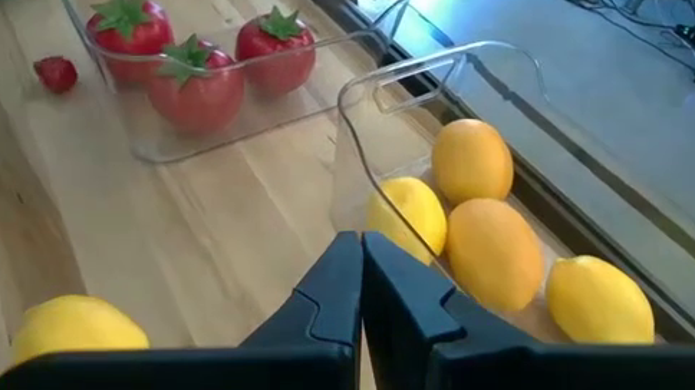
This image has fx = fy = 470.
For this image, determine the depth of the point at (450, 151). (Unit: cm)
35.7 cm

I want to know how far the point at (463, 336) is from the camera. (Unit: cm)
6.2 cm

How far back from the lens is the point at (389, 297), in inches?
3.1 in

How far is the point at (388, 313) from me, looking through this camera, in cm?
8.1 cm

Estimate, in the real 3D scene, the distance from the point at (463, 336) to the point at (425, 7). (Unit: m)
2.609 m

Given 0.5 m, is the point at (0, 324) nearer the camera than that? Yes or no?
yes

